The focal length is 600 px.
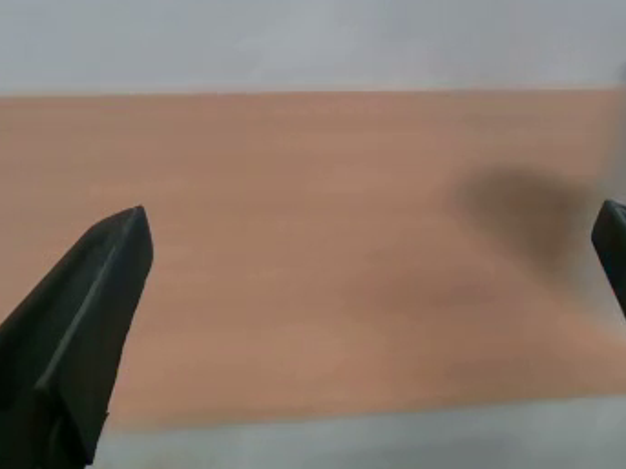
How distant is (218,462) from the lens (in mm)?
426

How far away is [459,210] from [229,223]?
23.6 cm

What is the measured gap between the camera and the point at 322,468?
44.1cm

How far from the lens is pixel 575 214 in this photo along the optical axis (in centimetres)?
60.4

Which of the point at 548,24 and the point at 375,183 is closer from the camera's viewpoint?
the point at 375,183

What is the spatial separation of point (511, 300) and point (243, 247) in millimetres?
245

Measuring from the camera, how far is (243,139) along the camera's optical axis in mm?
729

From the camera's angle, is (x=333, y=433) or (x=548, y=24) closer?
(x=333, y=433)

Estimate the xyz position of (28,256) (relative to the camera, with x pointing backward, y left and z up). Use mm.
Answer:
(-532, 255, -20)

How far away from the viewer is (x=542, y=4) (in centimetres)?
84.6

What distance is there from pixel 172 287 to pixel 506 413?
28.5 cm

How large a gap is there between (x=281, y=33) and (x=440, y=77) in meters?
0.25

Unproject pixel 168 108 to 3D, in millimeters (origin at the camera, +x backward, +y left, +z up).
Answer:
(-798, 192, 167)

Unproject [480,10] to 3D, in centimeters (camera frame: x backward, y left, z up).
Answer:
(-84.3, -24.0, 32.0)

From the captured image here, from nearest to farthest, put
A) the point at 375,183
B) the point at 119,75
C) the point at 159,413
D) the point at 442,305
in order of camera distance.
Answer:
the point at 159,413 < the point at 442,305 < the point at 375,183 < the point at 119,75

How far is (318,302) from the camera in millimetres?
492

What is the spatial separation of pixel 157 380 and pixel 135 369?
20mm

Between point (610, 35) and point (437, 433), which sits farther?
point (610, 35)

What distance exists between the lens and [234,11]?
814 millimetres

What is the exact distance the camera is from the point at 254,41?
33.06 inches

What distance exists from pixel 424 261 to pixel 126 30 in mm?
542

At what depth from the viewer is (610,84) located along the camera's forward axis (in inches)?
36.51

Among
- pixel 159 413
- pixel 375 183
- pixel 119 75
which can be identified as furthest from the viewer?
pixel 119 75
